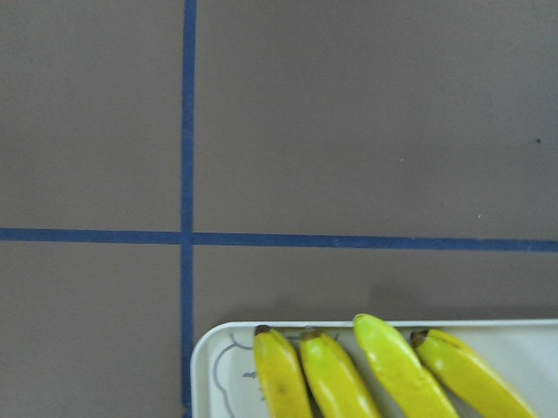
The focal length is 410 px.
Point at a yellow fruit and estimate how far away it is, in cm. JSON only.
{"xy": [454, 363], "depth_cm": 28.8}
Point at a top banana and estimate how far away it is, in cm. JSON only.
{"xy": [396, 366], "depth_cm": 28.8}
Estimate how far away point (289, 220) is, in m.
0.326
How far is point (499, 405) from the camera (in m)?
0.279
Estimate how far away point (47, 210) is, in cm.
32.3
